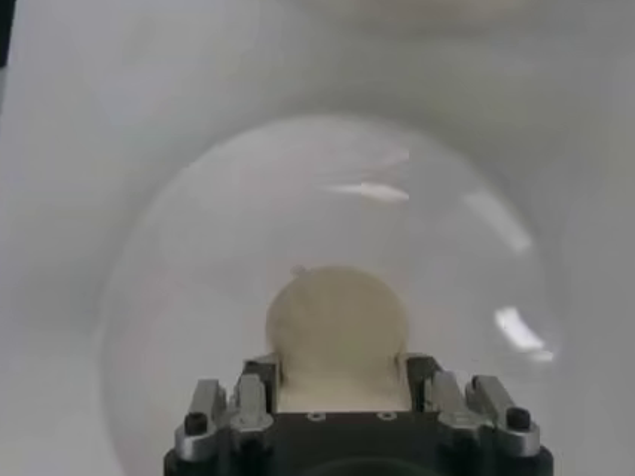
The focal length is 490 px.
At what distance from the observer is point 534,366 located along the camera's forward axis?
364 millimetres

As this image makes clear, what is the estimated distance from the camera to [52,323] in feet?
1.048

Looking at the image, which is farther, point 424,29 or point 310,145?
point 424,29

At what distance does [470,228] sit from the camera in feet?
1.155

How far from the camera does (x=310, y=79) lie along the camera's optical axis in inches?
13.82

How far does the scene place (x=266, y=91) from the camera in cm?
34.6

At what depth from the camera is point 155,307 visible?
0.319 metres

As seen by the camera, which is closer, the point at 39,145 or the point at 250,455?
the point at 250,455

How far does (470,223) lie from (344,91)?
0.131 metres

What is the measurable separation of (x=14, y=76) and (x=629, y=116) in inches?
17.87

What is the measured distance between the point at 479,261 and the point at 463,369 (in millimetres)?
81

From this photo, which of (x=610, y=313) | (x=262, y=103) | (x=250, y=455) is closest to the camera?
(x=250, y=455)

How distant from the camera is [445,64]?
368 mm

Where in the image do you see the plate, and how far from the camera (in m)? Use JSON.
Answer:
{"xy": [180, 271], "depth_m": 0.323}

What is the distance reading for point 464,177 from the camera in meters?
0.346

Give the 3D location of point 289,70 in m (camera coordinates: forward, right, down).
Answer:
(0.349, -0.020, -0.117)

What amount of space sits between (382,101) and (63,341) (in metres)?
0.275

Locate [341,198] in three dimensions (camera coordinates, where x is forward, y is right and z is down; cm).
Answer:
(34.2, 1.7, -2.7)
